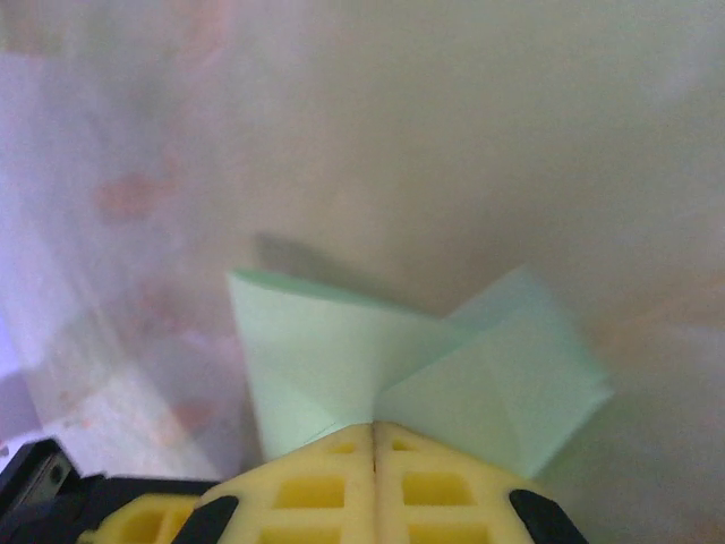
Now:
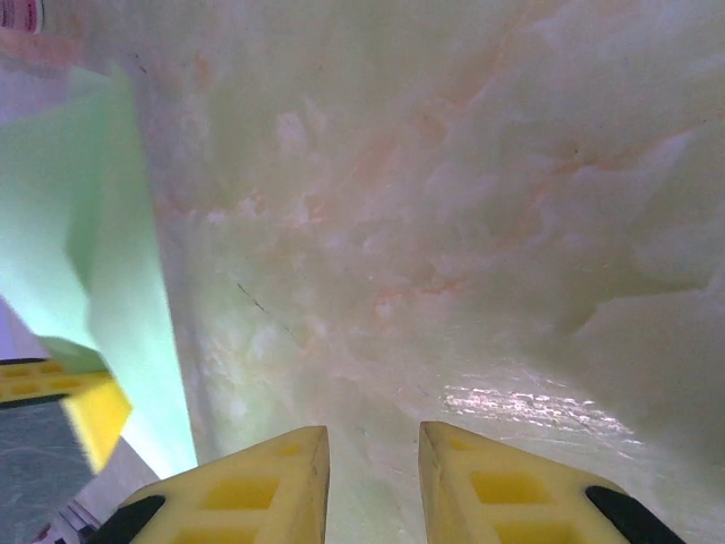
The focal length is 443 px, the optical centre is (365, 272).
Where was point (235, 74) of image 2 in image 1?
[207, 191]
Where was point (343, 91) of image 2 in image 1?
[351, 278]
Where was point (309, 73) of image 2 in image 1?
[303, 233]
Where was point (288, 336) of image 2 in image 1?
hidden
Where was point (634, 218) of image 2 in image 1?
out of view
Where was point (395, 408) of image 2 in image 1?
out of view
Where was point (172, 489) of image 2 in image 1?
on the gripper
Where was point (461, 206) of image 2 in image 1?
hidden
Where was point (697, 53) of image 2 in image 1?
out of view
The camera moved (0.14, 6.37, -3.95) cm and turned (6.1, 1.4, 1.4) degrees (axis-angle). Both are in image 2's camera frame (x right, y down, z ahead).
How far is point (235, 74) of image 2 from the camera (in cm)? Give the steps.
Same point in image 1: (207, 191)
Lens distortion: small
With the camera's turn undone = (207, 191) rotated by (-6.1, -1.4, -1.4) degrees = (196, 242)
Disparity in y = 242 - 74 = 168 px
Pixels from centre = 242 - 272 = -30 px
Depth = (focal length * move down - pixels from centre * move ahead) / disparity = (443 * 6.37 - (-30) * (-3.95)) / 168 = (2821.91 - 118.5) / 168 = 2703.41 / 168 = 16.1 cm
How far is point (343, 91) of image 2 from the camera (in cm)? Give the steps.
Same point in image 1: (351, 278)
Lens distortion: small
With the camera's turn undone = (351, 278) rotated by (-6.1, -1.4, -1.4) degrees = (341, 326)
Disparity in y = 326 - 91 = 235 px
Pixels from centre = 326 - 272 = 54 px
Depth = (focal length * move down - pixels from centre * move ahead) / disparity = (443 * 6.37 - 54 * (-3.95)) / 235 = (2821.91 - (-213.3)) / 235 = 3035.21 / 235 = 12.9 cm
